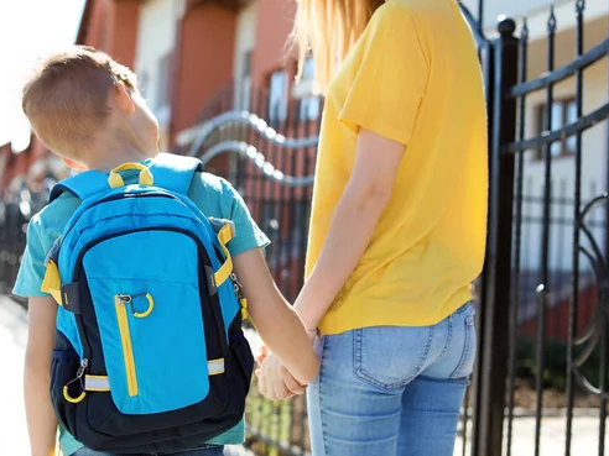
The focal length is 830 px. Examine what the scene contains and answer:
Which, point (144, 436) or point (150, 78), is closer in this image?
point (144, 436)

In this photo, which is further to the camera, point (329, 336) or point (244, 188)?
point (244, 188)

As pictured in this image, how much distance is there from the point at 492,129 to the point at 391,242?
1.35 metres

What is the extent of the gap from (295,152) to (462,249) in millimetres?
2657

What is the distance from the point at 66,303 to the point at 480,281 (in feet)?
5.64

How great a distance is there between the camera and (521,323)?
975 centimetres

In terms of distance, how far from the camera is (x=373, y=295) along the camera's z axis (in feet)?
5.52

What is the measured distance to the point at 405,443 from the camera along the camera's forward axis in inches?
71.5

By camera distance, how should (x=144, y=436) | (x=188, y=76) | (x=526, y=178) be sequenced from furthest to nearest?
1. (x=188, y=76)
2. (x=526, y=178)
3. (x=144, y=436)

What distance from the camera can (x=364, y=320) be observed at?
1.66 m

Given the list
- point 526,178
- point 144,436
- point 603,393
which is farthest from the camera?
point 526,178

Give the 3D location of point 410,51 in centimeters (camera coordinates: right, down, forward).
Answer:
(22, -36, 170)

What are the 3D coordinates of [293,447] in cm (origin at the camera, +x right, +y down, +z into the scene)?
(-6, 118, 447)

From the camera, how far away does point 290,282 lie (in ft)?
14.6

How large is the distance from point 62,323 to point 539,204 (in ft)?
36.9

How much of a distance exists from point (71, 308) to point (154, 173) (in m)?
0.31

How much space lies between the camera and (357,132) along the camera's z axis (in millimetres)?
1760

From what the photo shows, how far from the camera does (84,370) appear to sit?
1.51 m

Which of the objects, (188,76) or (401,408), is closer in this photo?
(401,408)

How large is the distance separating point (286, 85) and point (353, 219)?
1068 centimetres

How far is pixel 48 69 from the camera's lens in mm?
1690

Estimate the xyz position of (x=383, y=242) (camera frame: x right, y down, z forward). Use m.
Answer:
(0.16, 0.03, 1.73)

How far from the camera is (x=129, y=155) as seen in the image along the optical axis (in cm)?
173
